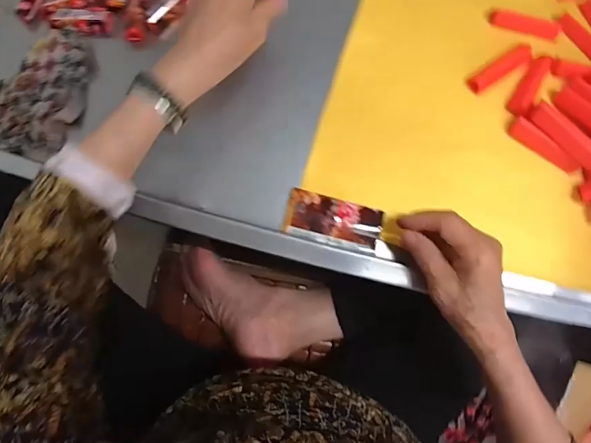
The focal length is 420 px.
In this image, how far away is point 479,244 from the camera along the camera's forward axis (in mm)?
289

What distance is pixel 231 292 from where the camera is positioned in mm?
488

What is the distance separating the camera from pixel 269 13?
321mm

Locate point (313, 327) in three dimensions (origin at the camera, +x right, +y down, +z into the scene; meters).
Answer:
(0.019, 0.125, 0.489)

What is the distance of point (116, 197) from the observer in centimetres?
28.5

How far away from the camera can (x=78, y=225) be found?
0.26m

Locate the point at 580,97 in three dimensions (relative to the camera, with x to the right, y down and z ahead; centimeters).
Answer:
(29.3, -13.3, 35.6)

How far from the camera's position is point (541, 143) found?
35.7 cm

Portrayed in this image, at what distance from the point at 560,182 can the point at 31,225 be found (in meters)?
0.46

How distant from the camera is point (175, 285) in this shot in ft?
1.79

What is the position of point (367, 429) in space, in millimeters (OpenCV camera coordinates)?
(57, 187, 342)

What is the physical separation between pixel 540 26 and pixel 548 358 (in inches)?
23.44

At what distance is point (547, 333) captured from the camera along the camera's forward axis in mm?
649

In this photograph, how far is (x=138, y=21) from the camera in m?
0.38
